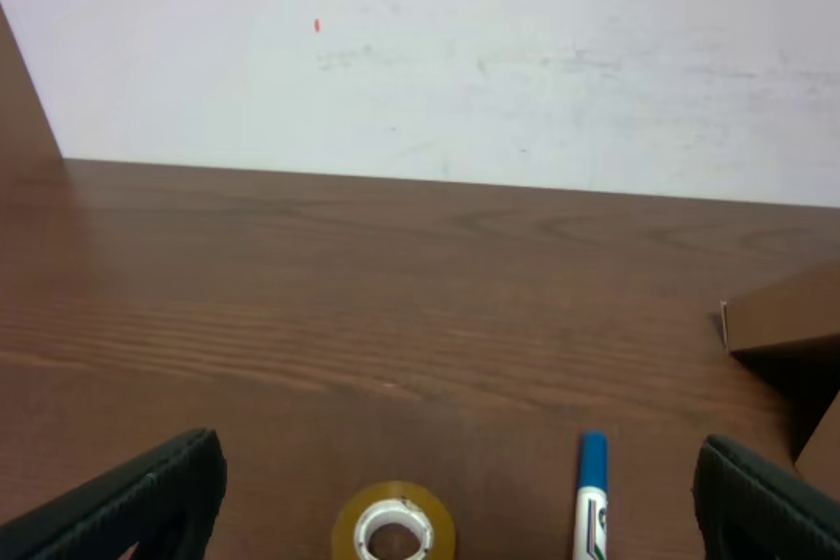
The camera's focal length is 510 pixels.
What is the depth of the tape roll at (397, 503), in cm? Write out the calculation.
Real size ≈ 5.3 cm
Edge pixels: (336, 520), (451, 520)
Size in the image = 451 − 336 = 115 px
Depth = focal length × real size / size in the image = 510 × 5.3 / 115 = 23.5 cm
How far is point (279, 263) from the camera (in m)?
0.450
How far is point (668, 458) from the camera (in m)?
0.287
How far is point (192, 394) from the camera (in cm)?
31.8
